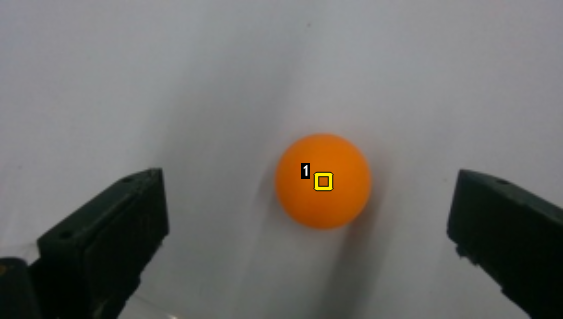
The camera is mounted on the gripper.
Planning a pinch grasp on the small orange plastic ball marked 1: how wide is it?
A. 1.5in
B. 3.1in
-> A
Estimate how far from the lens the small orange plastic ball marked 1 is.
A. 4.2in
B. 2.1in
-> A
